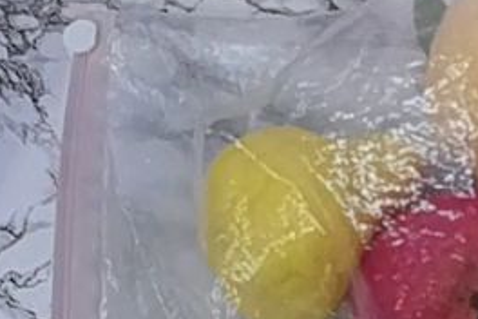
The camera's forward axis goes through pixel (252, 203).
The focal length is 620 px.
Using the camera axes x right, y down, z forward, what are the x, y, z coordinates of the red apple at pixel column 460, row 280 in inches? (2.4, 0.9, 7.0)
